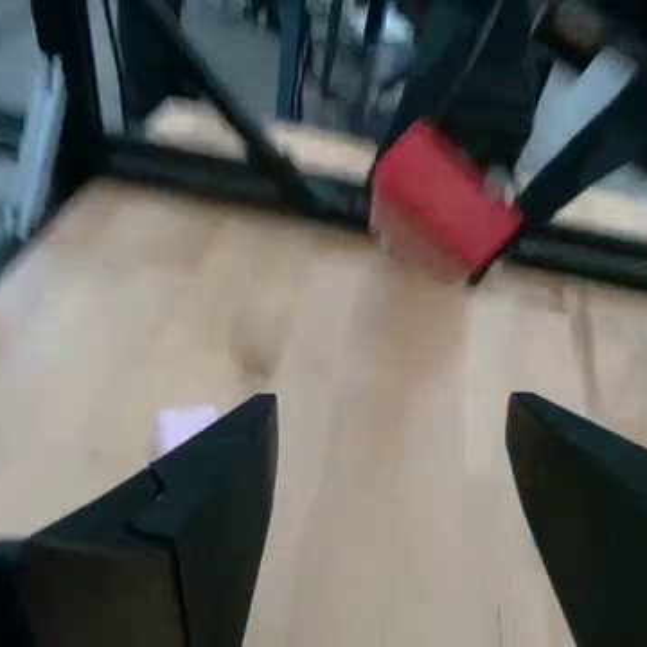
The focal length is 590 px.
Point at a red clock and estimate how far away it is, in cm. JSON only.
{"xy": [443, 198], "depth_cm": 14.1}
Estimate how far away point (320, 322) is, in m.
0.472
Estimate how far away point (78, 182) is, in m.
0.567
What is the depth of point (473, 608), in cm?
32.3
